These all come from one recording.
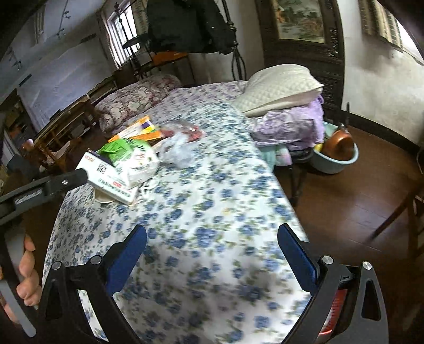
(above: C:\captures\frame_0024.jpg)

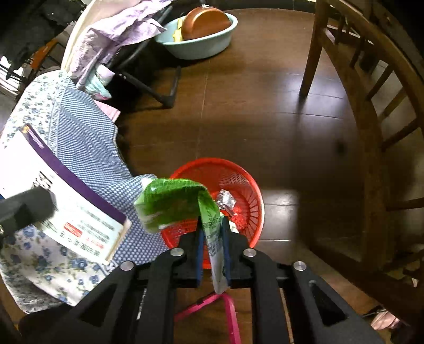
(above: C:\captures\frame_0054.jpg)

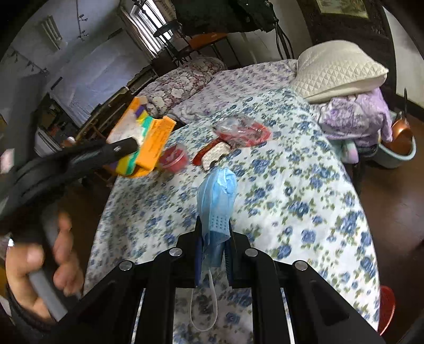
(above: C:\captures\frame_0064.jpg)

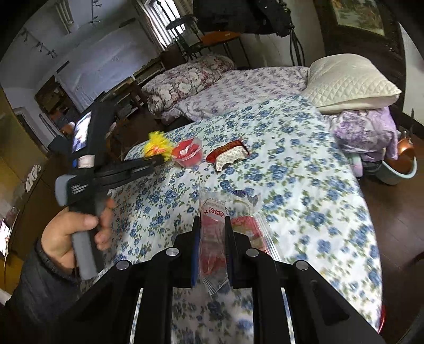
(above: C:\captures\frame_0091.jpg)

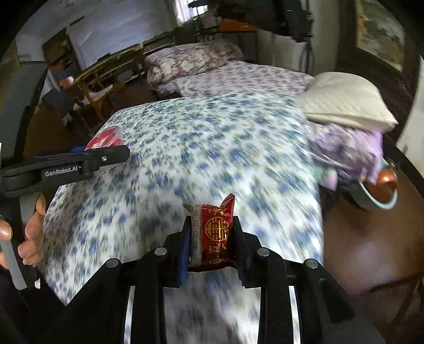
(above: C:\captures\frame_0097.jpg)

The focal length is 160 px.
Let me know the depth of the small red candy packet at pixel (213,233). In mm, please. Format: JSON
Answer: {"result_mm": 99}
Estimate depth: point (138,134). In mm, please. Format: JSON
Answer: {"result_mm": 295}
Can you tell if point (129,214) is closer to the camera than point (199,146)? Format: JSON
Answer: {"result": true}
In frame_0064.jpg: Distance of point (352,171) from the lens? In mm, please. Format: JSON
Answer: {"result_mm": 443}
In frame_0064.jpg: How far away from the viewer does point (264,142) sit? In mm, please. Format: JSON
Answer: {"result_mm": 227}
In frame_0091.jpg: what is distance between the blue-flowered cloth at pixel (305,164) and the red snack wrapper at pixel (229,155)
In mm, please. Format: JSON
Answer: {"result_mm": 104}
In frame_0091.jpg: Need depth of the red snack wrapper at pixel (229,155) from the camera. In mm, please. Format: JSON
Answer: {"result_mm": 224}
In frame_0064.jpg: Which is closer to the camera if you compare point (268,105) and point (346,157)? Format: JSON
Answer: {"result": "point (268,105)"}
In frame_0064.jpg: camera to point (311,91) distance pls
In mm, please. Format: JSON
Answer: {"result_mm": 356}
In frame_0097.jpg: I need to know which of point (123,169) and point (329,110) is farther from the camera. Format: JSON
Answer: {"result": "point (329,110)"}
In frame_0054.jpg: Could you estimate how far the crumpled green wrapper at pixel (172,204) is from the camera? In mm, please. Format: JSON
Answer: {"result_mm": 108}
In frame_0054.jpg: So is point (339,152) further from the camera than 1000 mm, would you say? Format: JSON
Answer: {"result": false}
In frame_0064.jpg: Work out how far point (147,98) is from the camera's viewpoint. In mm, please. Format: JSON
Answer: {"result_mm": 1071}
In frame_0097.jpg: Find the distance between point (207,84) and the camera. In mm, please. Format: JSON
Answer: {"result_mm": 796}
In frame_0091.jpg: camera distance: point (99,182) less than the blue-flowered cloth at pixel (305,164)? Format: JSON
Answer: {"result": true}
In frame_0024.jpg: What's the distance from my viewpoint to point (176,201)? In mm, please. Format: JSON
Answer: {"result_mm": 214}
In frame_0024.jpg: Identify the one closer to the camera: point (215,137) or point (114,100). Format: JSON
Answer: {"result": "point (215,137)"}
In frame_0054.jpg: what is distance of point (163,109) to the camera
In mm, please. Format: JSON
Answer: {"result_mm": 599}
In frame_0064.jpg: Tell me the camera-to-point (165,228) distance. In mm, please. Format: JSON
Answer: {"result_mm": 218}
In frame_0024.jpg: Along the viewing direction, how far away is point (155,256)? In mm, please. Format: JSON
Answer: {"result_mm": 166}
